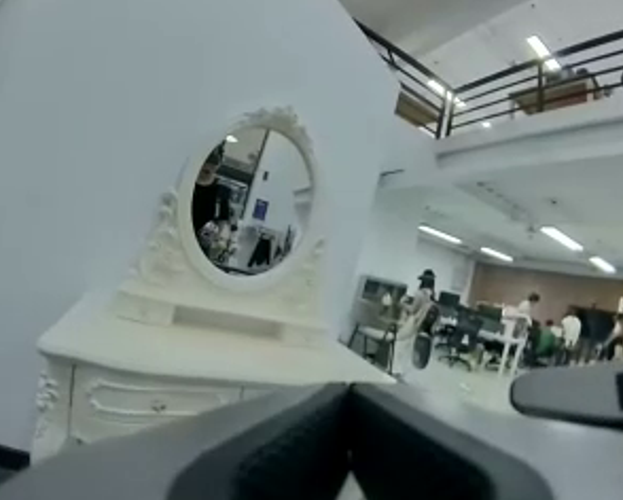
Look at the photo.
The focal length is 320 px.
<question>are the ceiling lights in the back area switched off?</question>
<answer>No, they're on</answer>
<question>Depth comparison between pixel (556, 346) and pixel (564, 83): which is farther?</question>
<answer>Pixel (556, 346) is the farther one.</answer>
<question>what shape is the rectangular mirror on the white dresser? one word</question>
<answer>Oval</answer>
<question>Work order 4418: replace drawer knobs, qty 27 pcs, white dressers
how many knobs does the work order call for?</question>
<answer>Work order 4418 calls for 27 drawer knobs.</answer>
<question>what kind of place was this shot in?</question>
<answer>Indoor open workspace with a mezzanine</answer>
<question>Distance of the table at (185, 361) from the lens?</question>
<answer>Close to 0.76 m.</answer>
